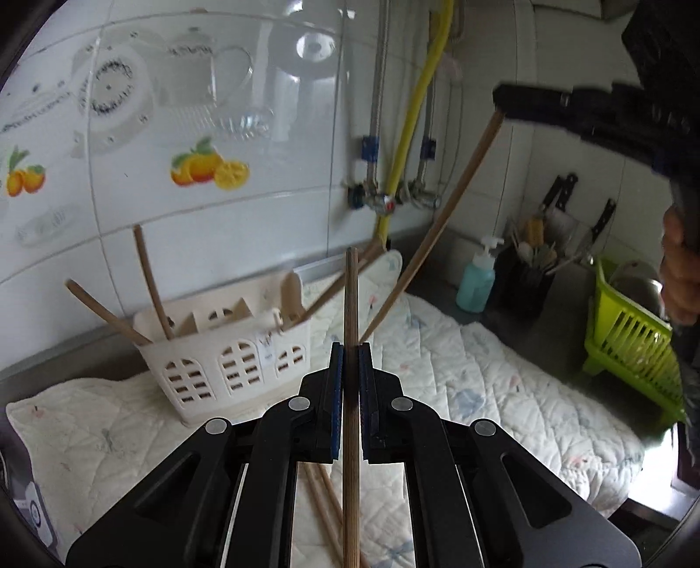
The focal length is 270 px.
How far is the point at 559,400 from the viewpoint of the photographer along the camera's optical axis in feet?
0.999

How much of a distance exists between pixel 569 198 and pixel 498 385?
1.809ft

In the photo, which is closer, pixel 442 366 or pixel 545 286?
pixel 442 366

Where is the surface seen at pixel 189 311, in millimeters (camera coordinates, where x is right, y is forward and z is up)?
(-178, 256, -32)

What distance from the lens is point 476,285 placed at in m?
0.501

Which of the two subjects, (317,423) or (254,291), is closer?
(317,423)

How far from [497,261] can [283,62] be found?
56.6cm

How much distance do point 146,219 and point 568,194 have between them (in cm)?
86.5

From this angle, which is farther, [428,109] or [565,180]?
[565,180]

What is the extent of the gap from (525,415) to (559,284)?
0.490 meters

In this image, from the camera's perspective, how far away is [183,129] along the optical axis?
0.711 ft

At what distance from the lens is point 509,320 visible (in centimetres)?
51.2

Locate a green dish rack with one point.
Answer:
[629,341]

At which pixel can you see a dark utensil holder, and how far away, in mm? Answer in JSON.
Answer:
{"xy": [530, 279], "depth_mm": 501}

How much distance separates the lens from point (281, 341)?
0.920ft

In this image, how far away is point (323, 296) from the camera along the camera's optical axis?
28.2cm

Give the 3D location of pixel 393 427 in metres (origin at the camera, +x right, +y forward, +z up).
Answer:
(0.013, 0.073, -0.045)

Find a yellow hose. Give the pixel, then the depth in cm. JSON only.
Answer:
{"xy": [408, 126], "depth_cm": 38.4}

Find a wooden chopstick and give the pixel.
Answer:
(350, 301)

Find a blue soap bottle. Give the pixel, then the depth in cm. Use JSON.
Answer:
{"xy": [477, 279], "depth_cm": 49.7}

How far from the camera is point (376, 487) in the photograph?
22.1 centimetres

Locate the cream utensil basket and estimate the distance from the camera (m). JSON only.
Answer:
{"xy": [228, 358], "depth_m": 0.240}

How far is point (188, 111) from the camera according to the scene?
0.210 meters
